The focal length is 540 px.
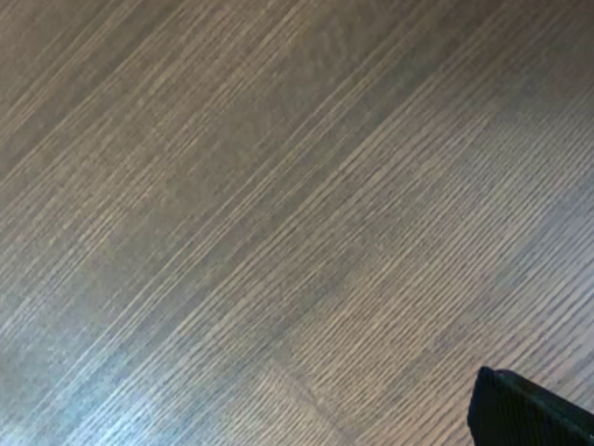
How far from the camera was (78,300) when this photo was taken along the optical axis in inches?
10.83

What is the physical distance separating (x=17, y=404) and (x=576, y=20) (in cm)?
34.6

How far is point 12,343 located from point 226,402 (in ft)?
0.396

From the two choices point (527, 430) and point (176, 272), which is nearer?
point (527, 430)

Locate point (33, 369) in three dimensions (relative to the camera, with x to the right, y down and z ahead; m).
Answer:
(-0.142, 0.079, 0.275)

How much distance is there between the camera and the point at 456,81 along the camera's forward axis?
27.2 centimetres

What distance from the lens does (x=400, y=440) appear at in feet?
0.888

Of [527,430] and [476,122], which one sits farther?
[476,122]

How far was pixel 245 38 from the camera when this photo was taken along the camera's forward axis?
275 mm

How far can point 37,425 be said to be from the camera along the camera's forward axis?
0.274 metres

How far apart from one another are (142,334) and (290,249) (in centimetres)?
8.9

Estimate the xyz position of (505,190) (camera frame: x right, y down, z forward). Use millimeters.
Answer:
(99, -16, 271)

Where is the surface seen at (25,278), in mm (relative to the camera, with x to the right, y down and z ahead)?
(-148, 31, 276)

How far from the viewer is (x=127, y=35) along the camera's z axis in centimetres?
27.6

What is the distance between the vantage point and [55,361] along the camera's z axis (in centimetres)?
27.5

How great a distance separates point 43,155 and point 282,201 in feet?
0.437

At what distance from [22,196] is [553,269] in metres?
0.273

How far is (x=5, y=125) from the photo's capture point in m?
0.277

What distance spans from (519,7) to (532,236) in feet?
0.367

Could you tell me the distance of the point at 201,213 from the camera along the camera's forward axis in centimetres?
27.4
